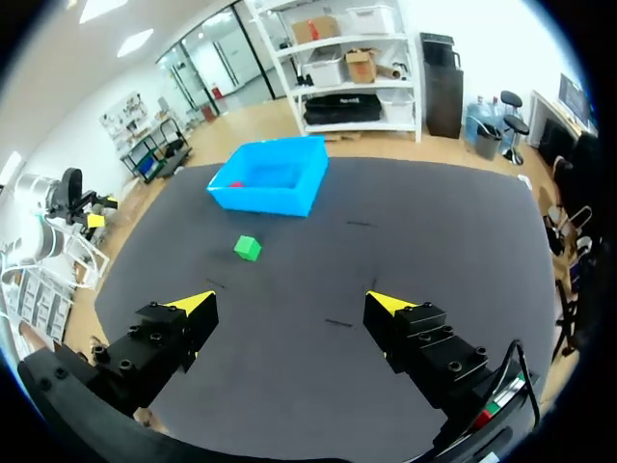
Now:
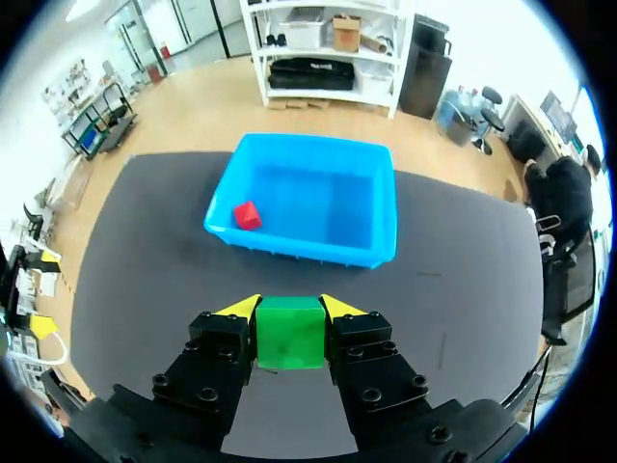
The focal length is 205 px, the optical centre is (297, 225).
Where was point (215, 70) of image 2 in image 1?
[263, 111]
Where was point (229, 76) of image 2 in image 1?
[276, 116]
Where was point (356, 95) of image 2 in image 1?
[383, 124]
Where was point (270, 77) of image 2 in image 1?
[305, 114]
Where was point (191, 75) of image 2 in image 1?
[242, 115]
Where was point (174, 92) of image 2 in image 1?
[227, 129]
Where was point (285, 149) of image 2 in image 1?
[266, 153]
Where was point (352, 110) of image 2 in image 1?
[382, 138]
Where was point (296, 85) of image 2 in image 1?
[329, 120]
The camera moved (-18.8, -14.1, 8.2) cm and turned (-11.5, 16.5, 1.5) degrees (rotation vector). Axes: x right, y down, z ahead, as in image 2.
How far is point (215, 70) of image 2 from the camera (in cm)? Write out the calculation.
Same point in image 1: (263, 111)
Lens distortion: too large to triangulate
Depth by eye ≈ 217.6 cm
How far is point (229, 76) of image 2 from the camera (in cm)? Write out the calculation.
Same point in image 1: (276, 116)
Lens distortion: too large to triangulate
Depth by eye ≈ 197.8 cm
